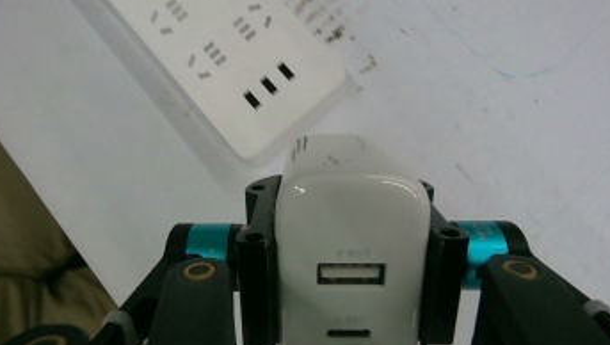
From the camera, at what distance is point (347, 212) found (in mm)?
75

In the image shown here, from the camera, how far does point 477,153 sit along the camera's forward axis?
0.846ft

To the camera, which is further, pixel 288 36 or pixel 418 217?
pixel 288 36

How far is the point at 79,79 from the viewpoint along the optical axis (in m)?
0.28

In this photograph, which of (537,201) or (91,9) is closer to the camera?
(537,201)

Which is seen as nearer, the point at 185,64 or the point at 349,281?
the point at 349,281

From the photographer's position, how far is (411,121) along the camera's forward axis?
0.866ft

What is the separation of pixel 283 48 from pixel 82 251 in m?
0.20

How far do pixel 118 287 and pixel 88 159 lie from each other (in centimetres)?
9.4

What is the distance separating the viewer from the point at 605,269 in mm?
243

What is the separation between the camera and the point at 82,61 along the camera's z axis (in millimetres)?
285

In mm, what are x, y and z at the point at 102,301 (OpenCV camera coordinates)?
(-206, 131, 381)

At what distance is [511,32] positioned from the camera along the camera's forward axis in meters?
0.27

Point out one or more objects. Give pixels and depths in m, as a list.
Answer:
- white USB wall charger (349,280): 0.080 m

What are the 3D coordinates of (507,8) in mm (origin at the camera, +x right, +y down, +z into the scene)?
(139, -113, 272)

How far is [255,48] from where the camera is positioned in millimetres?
248

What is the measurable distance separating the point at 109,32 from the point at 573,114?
0.33 metres

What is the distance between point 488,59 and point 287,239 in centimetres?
24.6
